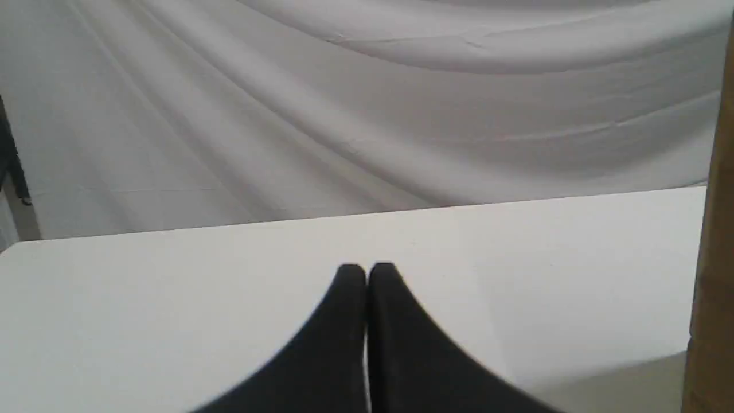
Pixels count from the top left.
Nearer to camera: pixel <639, 379>, or pixel <469, 129>? Return JSON. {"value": "pixel <639, 379>"}
Nearer to camera: pixel <148, 214>, or pixel <266, 322>? Return JSON. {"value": "pixel <266, 322>"}
Give an estimate of the distance between pixel <266, 322> and pixel <639, 379>. Use meters. Return JSON. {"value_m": 0.32}
How far is pixel <378, 146> from me, looking through this camera, in meters? Return JSON. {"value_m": 1.25}
